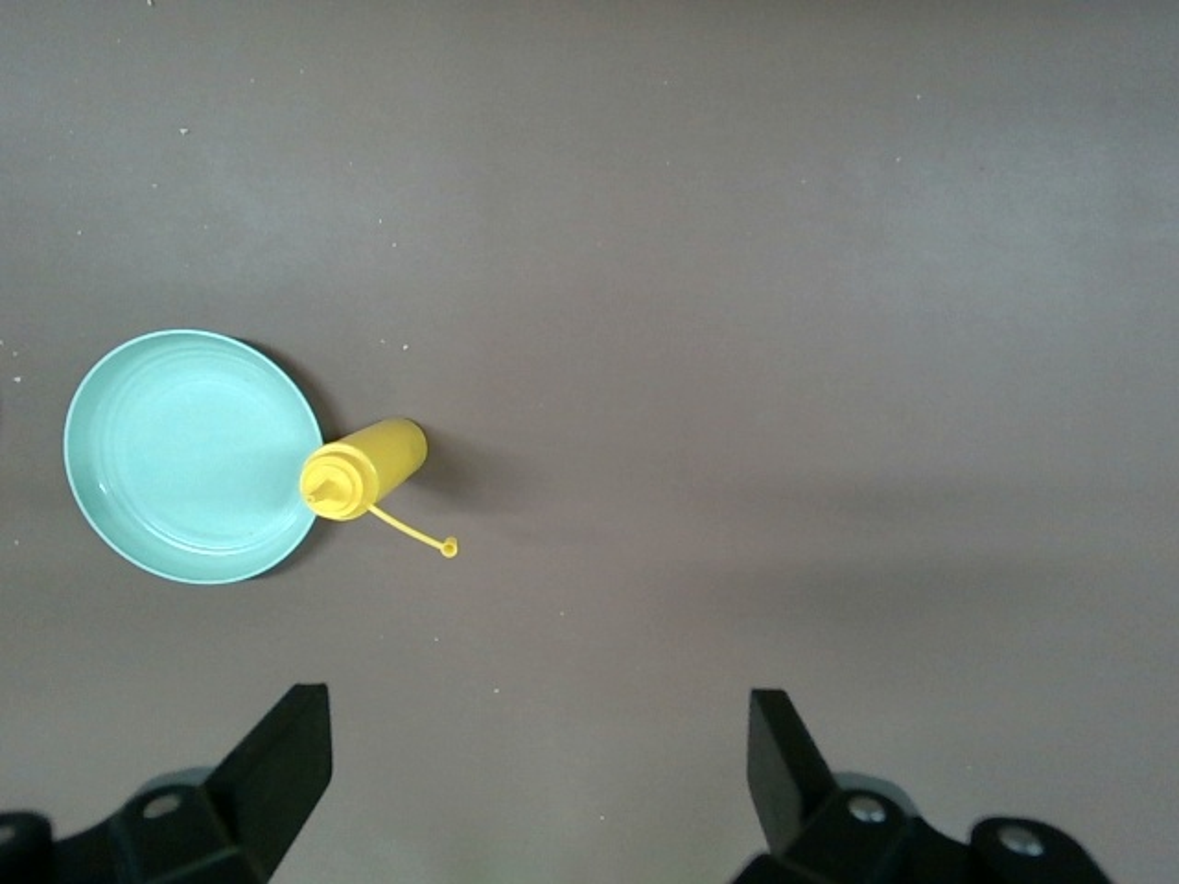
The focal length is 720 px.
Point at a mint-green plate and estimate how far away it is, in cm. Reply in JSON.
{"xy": [190, 431], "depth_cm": 55.7}
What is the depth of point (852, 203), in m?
0.535
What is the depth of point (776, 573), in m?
0.582
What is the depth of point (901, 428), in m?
0.563
